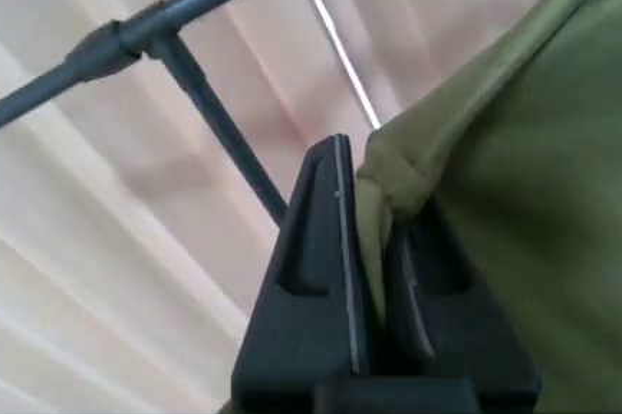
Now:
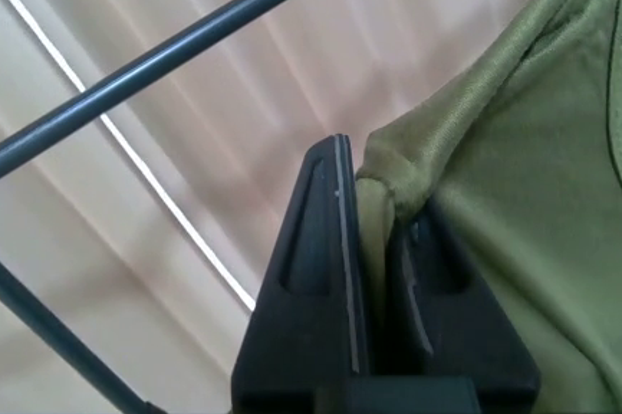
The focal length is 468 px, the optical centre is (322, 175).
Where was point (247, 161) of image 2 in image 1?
[433, 27]
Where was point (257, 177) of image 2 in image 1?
[439, 47]
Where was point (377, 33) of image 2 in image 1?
out of view
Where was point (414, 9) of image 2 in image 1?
out of view
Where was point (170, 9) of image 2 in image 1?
out of view
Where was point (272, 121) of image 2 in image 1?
out of view
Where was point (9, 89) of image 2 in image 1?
out of view
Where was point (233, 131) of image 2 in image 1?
out of view
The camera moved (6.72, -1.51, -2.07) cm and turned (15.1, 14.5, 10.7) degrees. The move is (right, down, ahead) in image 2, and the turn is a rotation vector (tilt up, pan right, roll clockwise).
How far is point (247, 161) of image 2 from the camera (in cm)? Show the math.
Match in image 1: (433, 27)
Lens distortion: small
With the camera's turn undone = (433, 27) rotated by (-15.1, -14.5, -10.7) degrees = (294, 151)
Parallax in x = 294 - 247 = 47 px
Pixels from centre = 294 - 322 = -28 px
Depth = (focal length * move right - pixels from centre * move ahead) / parallax = (468 * 6.72 - (-28) * (-2.07)) / 47 = (3144.96 - 57.96) / 47 = 3087 / 47 = 65.7 cm
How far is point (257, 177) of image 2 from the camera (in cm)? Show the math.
Match in image 1: (439, 47)
Lens distortion: small
With the camera's turn undone = (439, 47) rotated by (-15.1, -14.5, -10.7) degrees = (303, 167)
Parallax in x = 303 - 257 = 46 px
Pixels from centre = 303 - 322 = -19 px
Depth = (focal length * move right - pixels from centre * move ahead) / parallax = (468 * 6.72 - (-19) * (-2.07)) / 46 = (3144.96 - 39.33) / 46 = 3105.63 / 46 = 67.5 cm
